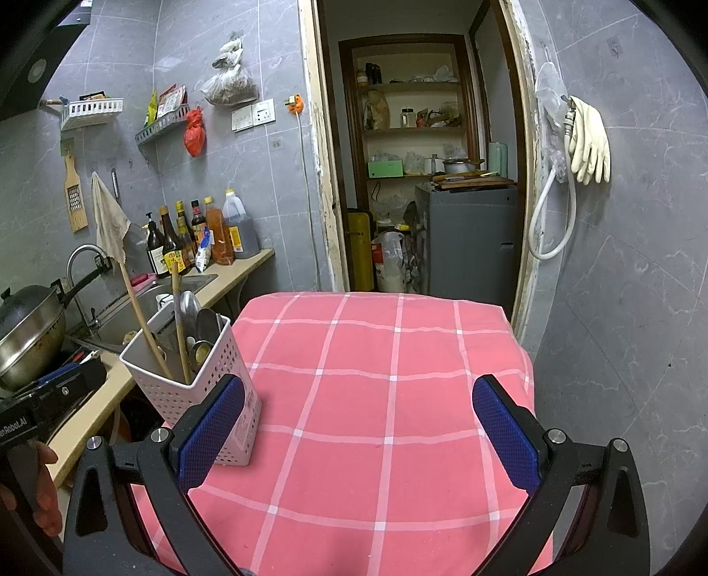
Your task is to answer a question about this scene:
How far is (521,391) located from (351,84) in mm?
2113

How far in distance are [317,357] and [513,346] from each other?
0.31 meters

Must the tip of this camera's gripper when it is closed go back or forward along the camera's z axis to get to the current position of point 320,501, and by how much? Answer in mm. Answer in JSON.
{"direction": "forward", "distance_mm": 83}

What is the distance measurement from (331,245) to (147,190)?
0.84 metres

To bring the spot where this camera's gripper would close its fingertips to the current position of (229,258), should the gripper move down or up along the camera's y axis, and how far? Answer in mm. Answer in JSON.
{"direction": "up", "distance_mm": 177}

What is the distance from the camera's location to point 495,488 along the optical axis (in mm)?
193

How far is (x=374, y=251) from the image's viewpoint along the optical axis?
1769 mm

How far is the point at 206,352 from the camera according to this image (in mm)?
237

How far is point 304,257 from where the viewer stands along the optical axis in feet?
3.12

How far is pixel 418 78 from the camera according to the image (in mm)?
1465

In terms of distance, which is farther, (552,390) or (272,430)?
(552,390)

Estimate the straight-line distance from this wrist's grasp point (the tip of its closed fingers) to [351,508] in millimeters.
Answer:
179

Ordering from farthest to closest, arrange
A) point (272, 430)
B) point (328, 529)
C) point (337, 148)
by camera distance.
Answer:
point (337, 148) → point (272, 430) → point (328, 529)

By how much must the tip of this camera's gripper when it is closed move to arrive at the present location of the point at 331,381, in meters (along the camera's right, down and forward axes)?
(-0.034, 0.075, 0.229)

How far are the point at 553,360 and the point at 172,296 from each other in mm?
1357

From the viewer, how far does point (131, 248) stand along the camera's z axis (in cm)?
77.2

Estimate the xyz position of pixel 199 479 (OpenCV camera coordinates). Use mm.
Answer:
(-49, 57, 61)

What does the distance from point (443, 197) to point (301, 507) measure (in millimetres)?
1169

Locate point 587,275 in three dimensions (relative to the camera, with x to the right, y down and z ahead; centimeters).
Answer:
(67.8, -6.9, 57.8)

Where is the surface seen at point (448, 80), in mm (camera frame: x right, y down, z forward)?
(667, -1557, 1393)

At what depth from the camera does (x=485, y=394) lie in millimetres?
94

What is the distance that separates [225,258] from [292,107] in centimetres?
54.8

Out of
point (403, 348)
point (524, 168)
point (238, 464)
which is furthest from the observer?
point (524, 168)

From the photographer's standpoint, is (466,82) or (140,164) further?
(466,82)

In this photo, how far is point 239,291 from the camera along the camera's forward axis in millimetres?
929

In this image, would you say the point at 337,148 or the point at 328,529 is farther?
the point at 337,148

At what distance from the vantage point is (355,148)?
1752 mm
